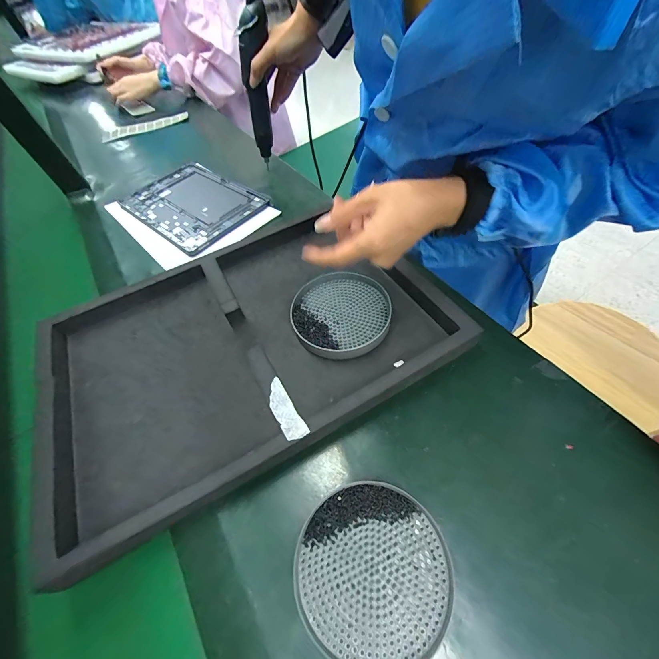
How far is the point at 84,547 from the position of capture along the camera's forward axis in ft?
0.791

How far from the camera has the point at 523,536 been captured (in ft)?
0.833

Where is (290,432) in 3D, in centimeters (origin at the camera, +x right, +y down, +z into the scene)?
(-3.5, 9.0, 28.0)

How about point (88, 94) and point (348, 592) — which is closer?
point (348, 592)

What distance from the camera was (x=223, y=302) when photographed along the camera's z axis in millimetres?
386

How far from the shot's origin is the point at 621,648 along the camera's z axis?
21.5 cm

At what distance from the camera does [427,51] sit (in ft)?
0.671

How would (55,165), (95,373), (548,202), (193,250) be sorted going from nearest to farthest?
(548,202) < (95,373) < (193,250) < (55,165)

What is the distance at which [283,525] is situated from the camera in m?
0.270

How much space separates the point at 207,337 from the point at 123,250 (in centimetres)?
26.3

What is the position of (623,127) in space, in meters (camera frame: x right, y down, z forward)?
(0.228, -0.157, 0.247)

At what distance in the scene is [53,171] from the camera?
63.6 cm

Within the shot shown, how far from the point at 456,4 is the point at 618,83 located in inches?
3.82

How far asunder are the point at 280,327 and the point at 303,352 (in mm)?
45

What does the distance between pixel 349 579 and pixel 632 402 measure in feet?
2.128

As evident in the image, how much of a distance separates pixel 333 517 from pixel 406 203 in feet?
0.899

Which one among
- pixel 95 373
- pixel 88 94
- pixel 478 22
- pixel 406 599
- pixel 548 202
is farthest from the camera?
pixel 88 94

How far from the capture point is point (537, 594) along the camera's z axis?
233mm

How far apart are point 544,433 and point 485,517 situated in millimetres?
98

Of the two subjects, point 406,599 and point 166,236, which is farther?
point 166,236

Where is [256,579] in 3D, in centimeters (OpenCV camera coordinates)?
(-5.7, 19.3, 24.6)

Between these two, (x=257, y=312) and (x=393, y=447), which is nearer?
(x=393, y=447)

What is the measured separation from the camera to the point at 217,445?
307 mm
